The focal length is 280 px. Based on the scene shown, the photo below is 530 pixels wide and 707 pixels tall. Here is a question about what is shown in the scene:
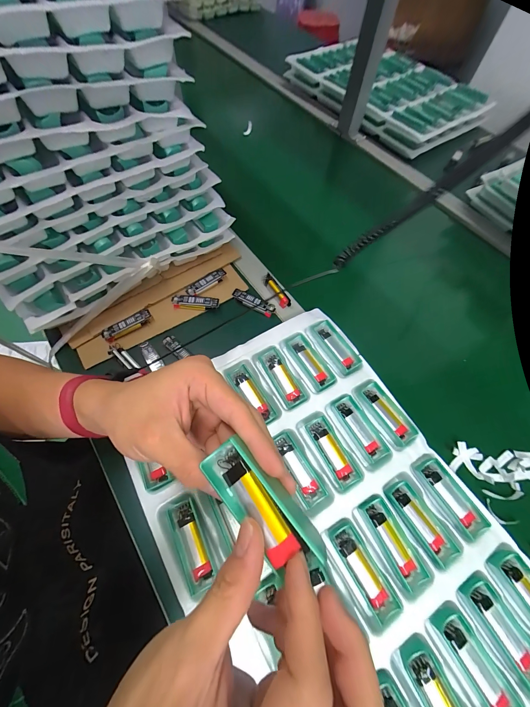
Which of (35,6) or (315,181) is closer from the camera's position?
(35,6)

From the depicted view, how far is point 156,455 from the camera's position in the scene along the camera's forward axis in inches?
6.40

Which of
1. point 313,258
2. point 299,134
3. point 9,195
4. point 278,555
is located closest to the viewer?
point 278,555

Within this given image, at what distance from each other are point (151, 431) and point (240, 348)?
22.7cm

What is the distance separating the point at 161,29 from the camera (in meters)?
0.252

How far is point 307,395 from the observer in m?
0.356

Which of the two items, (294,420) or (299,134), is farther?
(299,134)

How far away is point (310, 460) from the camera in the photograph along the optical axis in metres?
0.323

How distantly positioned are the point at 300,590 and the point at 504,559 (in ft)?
0.973

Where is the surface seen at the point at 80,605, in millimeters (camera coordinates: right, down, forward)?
(-148, 202, 221)

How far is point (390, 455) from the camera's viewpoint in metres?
0.325

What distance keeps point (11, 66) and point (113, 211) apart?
5.35 inches

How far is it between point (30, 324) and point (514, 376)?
3.797 ft

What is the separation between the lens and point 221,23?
0.975 metres

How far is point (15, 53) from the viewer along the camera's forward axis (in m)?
0.215

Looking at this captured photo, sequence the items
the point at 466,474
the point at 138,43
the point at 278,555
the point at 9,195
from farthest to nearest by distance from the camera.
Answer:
1. the point at 466,474
2. the point at 9,195
3. the point at 138,43
4. the point at 278,555

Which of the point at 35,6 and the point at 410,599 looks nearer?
the point at 35,6

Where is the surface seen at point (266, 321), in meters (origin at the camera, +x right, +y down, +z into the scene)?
(0.003, -0.050, 0.430)

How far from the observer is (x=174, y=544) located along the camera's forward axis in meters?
0.280

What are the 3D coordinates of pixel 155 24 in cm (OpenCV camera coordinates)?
(-9.9, -29.7, 25.0)

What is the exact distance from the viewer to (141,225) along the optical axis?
1.241 ft

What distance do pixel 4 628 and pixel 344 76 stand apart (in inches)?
41.09

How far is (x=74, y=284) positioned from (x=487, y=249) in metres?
0.835
